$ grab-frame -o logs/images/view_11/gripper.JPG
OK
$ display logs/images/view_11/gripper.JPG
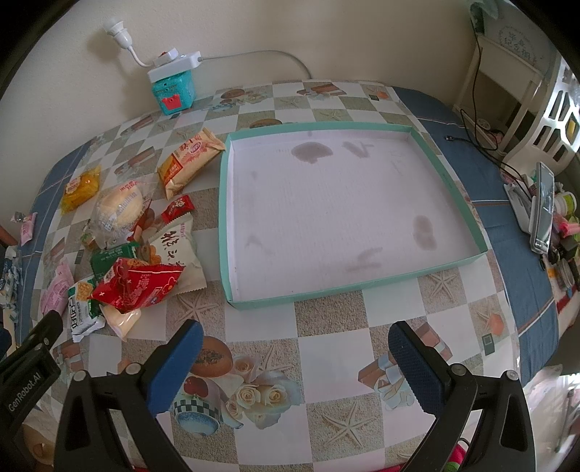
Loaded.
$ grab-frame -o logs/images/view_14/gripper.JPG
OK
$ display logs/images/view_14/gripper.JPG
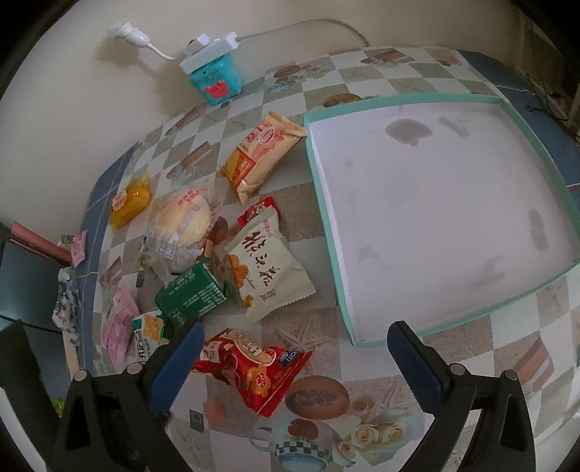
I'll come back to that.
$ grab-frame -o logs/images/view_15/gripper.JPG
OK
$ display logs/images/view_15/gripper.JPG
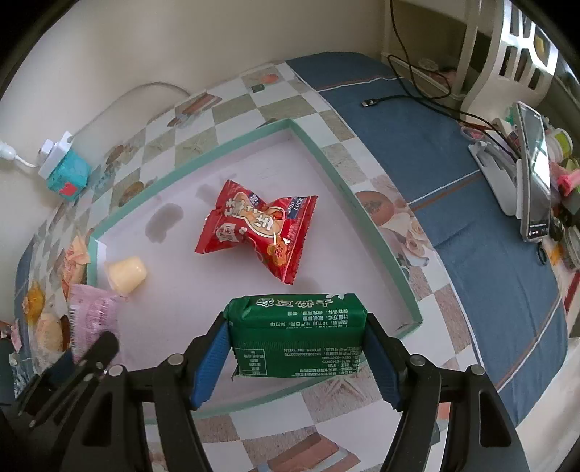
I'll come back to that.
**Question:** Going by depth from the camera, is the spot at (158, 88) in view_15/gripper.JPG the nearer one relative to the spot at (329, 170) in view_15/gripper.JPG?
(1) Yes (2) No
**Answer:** 2

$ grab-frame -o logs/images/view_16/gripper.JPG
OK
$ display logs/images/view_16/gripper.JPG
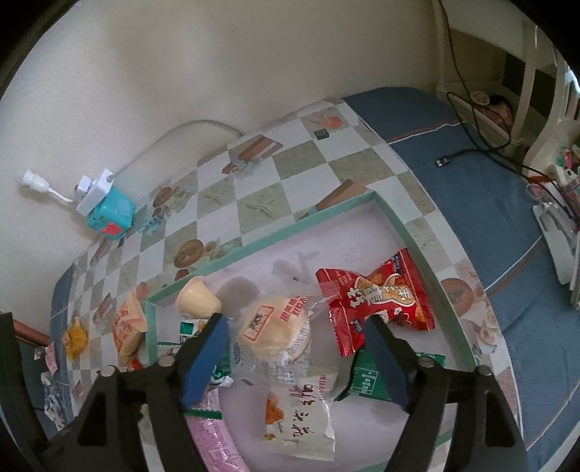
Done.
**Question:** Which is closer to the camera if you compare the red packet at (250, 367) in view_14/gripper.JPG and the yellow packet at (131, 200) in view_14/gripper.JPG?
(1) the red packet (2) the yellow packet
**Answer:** 1

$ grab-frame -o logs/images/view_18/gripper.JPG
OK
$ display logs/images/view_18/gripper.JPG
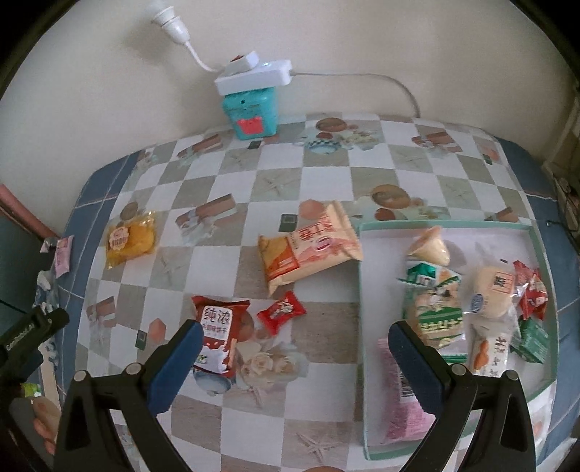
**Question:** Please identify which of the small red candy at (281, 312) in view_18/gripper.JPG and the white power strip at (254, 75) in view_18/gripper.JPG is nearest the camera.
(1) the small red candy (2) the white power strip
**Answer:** 1

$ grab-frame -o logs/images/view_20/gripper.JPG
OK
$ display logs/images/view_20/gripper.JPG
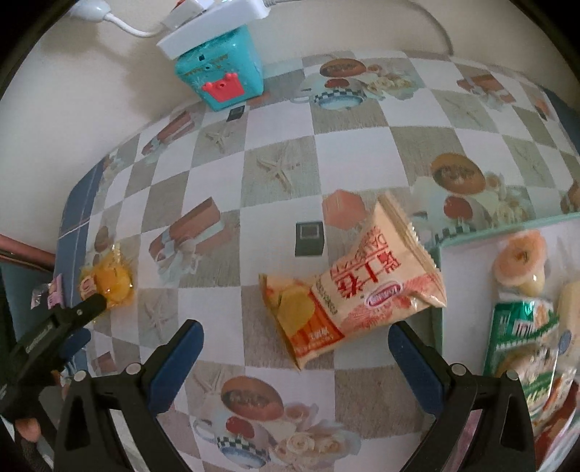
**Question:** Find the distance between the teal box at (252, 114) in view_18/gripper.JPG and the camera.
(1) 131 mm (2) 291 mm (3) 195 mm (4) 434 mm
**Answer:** 2

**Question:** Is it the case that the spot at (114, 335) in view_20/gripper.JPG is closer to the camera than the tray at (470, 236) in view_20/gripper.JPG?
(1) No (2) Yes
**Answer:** 1

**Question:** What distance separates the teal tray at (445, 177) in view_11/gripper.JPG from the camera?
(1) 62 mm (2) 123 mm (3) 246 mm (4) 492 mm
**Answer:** 3

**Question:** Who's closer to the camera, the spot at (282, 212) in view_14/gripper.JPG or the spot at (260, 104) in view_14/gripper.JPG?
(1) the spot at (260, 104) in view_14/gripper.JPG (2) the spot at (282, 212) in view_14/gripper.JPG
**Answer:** 2

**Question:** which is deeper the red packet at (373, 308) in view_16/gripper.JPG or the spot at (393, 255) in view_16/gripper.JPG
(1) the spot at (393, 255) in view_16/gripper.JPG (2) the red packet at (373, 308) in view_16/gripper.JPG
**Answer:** 1

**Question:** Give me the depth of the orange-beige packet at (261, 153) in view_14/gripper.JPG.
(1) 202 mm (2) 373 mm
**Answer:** 1

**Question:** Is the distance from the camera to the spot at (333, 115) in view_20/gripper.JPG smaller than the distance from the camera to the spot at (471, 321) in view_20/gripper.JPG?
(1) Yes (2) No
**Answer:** 2

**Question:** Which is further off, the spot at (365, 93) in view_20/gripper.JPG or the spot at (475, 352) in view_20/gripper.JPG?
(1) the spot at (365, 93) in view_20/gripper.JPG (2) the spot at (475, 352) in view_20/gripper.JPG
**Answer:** 1

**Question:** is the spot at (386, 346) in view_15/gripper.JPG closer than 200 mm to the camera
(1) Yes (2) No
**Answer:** 1

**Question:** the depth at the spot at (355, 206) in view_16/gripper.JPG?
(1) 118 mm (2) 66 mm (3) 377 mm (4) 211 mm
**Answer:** 4

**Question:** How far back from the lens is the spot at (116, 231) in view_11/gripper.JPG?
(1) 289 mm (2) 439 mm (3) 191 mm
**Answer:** 3

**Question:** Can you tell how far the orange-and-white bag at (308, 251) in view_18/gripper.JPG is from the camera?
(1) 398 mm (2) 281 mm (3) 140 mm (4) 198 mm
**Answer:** 4

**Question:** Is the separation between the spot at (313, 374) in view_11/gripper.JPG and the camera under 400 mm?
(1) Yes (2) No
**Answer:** 1

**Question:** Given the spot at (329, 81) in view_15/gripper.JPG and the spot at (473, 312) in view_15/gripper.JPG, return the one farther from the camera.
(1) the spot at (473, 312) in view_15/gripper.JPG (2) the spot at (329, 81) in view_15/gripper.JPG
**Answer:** 2

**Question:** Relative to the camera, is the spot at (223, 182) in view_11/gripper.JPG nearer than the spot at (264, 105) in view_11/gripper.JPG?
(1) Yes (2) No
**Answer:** 1

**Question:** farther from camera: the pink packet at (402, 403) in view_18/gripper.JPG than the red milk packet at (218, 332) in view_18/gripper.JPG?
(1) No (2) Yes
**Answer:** 1

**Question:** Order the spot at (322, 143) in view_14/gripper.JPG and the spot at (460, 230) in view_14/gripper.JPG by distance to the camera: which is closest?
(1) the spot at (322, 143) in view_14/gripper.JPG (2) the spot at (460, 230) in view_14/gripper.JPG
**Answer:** 2

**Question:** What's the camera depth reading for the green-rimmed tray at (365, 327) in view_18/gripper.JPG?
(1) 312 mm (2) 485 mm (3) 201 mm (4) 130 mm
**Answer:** 3

